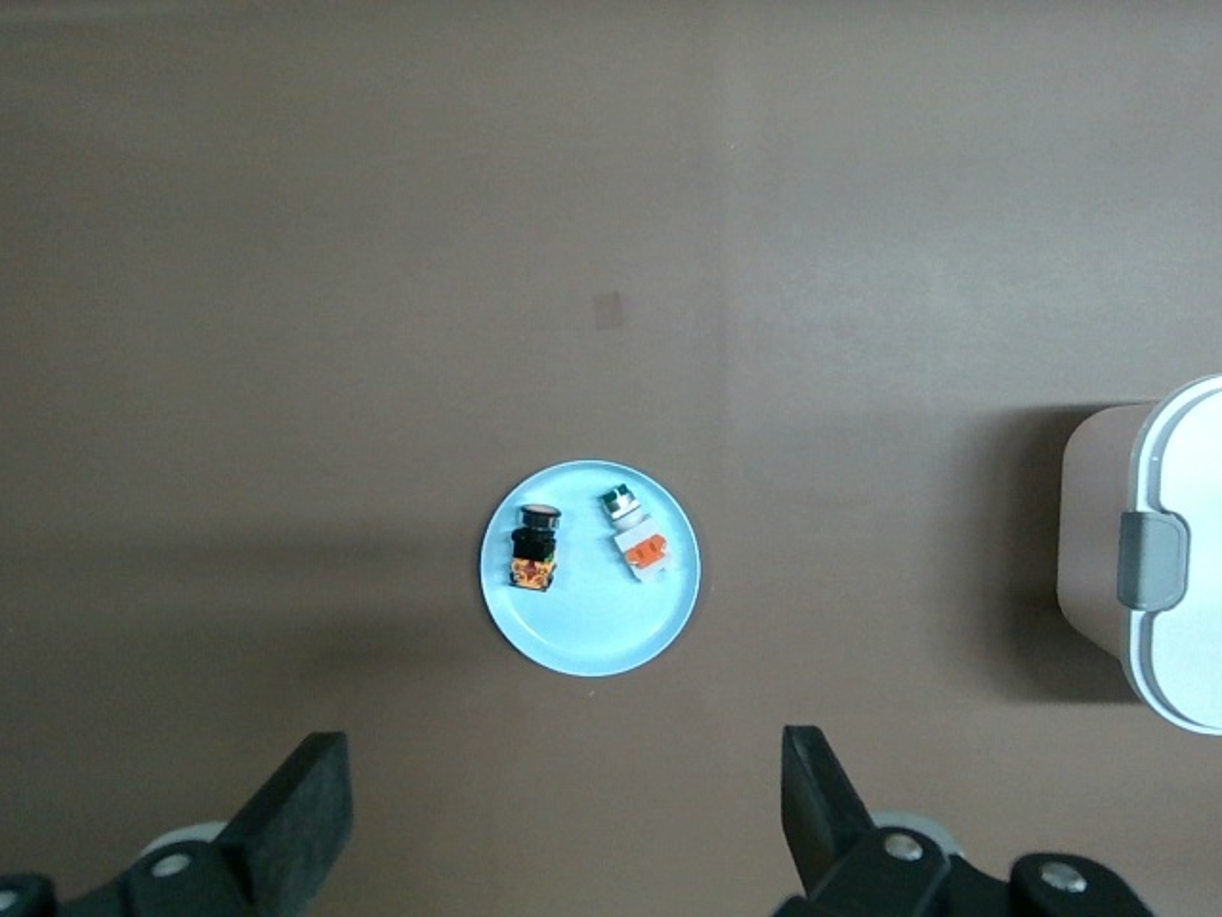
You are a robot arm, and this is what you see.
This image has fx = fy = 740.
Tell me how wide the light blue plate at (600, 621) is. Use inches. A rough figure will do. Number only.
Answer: 7
